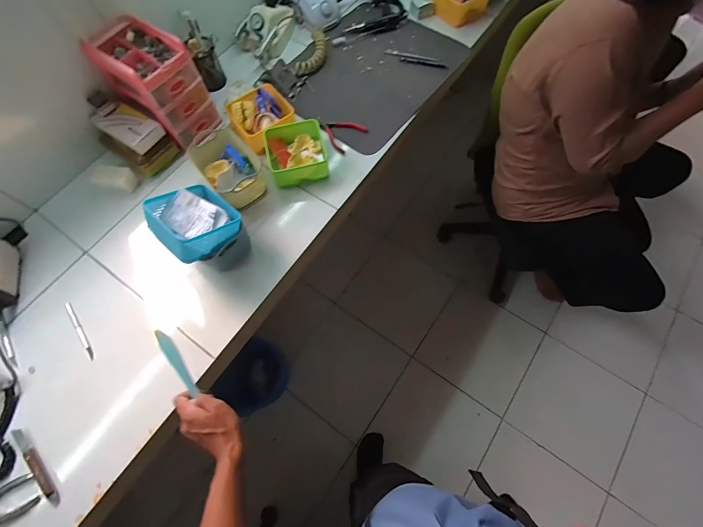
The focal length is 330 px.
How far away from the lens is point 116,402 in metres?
0.792

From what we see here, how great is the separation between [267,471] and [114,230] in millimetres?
996

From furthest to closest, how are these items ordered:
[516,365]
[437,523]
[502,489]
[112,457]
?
[516,365]
[502,489]
[112,457]
[437,523]

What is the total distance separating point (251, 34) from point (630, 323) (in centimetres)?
176.1

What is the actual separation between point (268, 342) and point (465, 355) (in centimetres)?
80.6

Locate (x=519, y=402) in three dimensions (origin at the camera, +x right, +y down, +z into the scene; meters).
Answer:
(0.658, 0.544, 1.304)

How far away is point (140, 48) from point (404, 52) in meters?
0.658

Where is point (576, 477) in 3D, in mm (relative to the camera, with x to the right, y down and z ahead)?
(813, 774, 1203)

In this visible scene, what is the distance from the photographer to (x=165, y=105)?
0.735 metres

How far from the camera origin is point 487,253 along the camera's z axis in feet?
4.714

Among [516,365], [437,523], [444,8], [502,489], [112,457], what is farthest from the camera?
[516,365]

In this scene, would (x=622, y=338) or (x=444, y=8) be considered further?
(x=622, y=338)

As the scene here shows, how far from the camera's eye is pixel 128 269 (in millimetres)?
724

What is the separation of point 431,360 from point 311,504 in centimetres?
69.0

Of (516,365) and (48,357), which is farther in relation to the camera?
(516,365)

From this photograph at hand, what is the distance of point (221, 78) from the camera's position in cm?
91.3

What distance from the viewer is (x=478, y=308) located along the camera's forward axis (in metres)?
1.425

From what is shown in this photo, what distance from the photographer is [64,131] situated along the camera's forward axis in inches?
32.78

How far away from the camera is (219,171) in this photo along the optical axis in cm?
77.4

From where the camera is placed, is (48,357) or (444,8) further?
(444,8)

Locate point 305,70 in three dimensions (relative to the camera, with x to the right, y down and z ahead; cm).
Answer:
(-12.5, -52.4, 90.2)

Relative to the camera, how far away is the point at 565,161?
0.841 m

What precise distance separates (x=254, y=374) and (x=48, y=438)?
72.4cm
